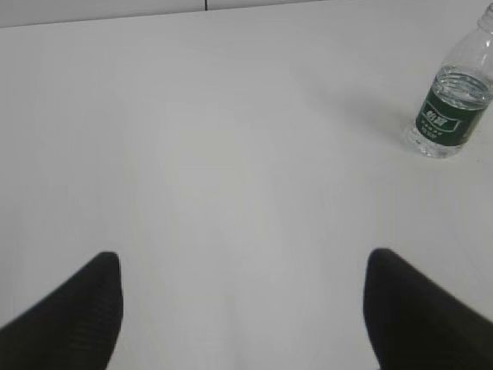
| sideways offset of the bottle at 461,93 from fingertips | 22.3 cm right |
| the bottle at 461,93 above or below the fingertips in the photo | above |
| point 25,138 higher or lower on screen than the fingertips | higher |
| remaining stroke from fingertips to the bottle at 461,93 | 32.5 cm |
